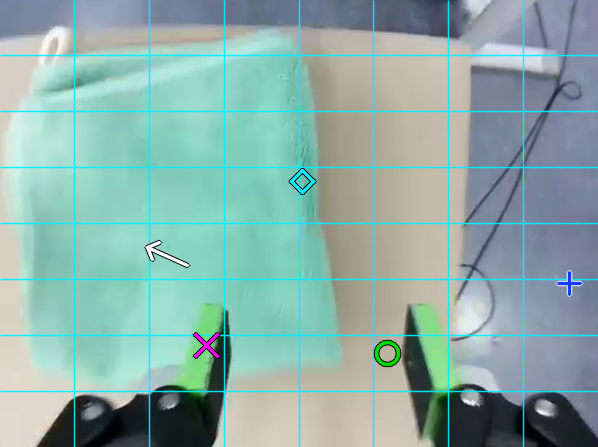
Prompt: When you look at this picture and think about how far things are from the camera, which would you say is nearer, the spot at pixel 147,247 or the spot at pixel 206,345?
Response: It's the spot at pixel 206,345.

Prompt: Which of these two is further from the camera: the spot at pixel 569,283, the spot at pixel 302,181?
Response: The spot at pixel 569,283 is further away.

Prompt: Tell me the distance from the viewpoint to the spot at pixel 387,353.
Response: Approximately 262 millimetres.

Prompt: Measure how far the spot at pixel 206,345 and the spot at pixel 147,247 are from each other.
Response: About 124 millimetres, straight-line.

